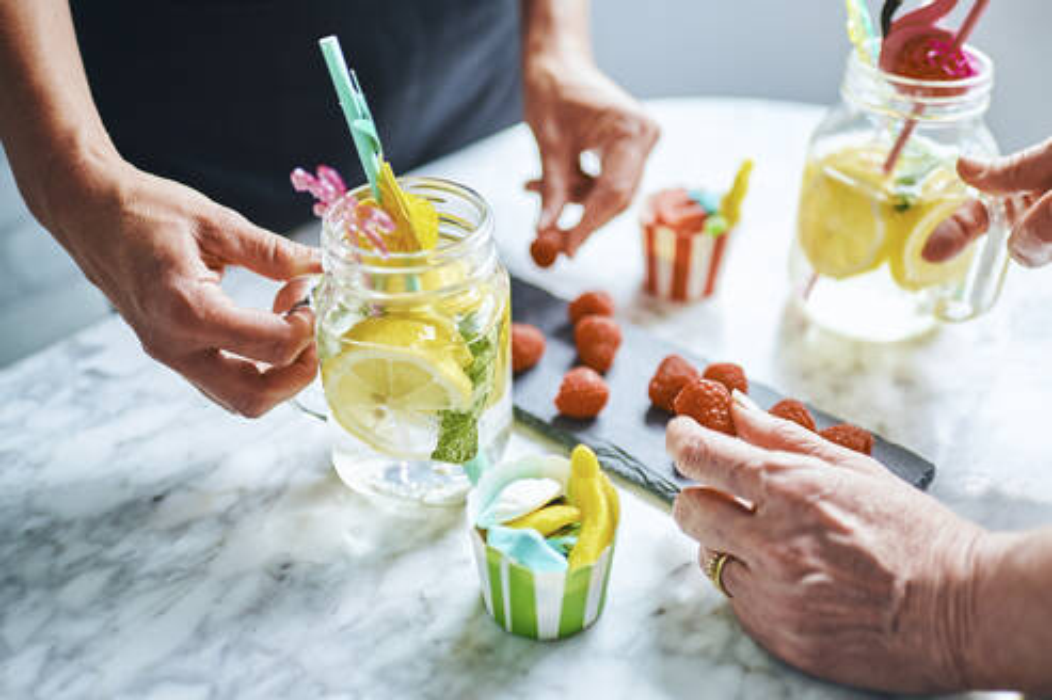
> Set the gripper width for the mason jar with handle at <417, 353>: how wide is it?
I'd say 8 cm.
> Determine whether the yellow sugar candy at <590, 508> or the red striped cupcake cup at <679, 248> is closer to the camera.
I'd say the yellow sugar candy.
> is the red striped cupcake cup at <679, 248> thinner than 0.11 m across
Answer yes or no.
yes
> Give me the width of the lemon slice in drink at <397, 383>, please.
Around 6 cm across.
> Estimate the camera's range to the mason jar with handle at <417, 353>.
Roughly 53 cm.
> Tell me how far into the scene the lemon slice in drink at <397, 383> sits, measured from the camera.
The depth is 54 cm.
